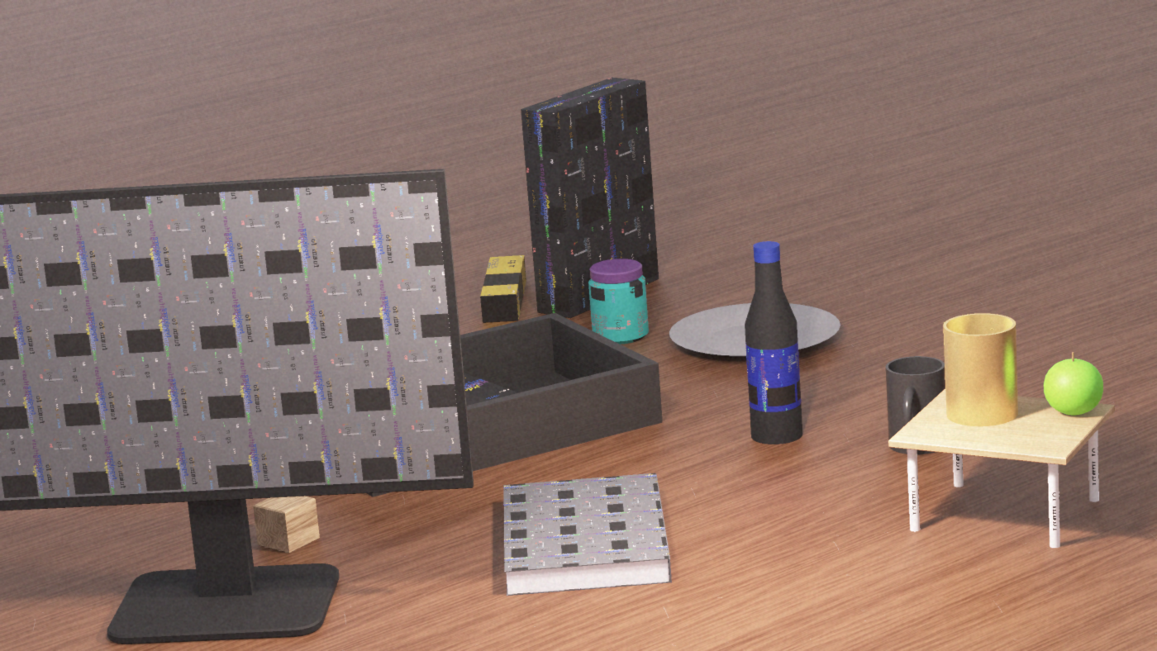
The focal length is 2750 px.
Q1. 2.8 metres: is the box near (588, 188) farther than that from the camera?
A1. yep

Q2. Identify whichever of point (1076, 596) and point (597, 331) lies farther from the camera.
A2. point (597, 331)

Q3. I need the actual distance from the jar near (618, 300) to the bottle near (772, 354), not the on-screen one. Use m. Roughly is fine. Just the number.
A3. 0.4

